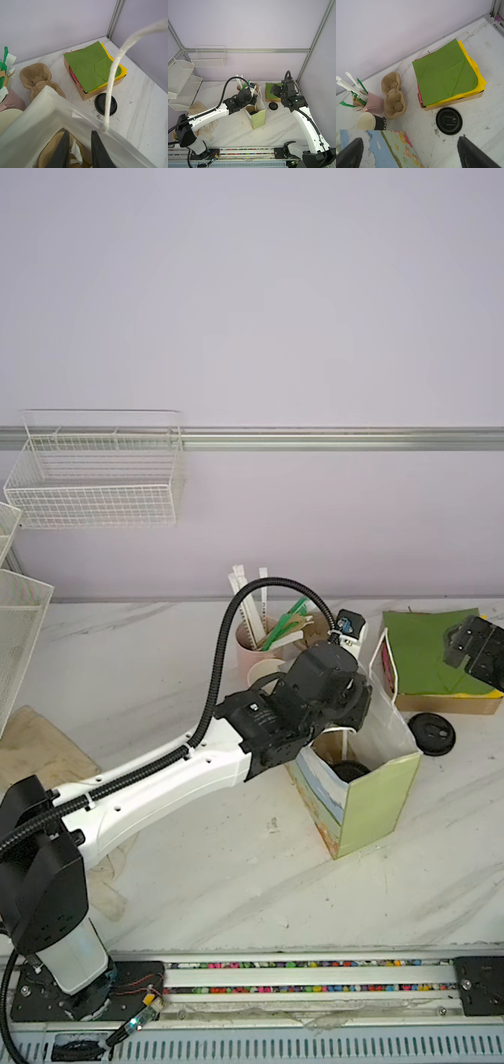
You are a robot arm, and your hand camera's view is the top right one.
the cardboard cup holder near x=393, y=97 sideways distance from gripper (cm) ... left by 6.5
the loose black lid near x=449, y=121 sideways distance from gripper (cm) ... right by 14.3
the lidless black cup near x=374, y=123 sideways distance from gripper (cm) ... left by 12.9
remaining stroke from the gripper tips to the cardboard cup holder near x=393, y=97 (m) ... 0.324
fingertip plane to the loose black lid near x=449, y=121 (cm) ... 19.7
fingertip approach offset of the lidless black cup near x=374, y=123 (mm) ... 222
